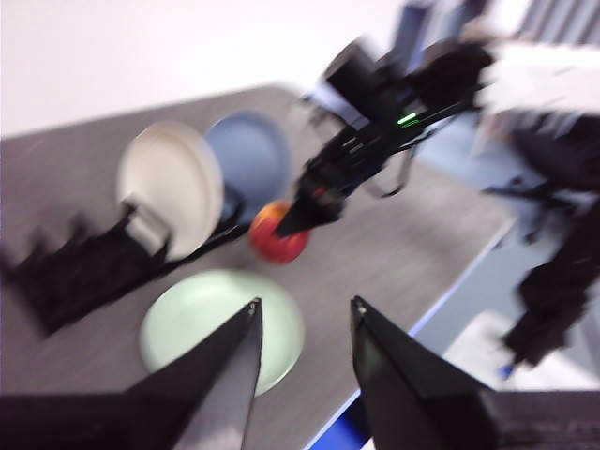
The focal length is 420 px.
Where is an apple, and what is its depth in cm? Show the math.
Position in the image: (279, 250)
Opposite edges: (260, 211), (294, 258)
Apparent size = sqrt((294 - 260)^2 + (258 - 211)^2) = 58 px
Physical size: about 8.5 cm
Distance = focal length * physical size / apparent size = 420 * 8.5 / 58 = 61.6 cm
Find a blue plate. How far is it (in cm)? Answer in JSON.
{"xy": [248, 144], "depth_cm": 73.1}
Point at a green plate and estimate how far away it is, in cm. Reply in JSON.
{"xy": [202, 300], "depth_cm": 61.4}
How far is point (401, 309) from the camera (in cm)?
68.3
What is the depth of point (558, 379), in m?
0.622
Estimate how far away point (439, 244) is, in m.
0.836
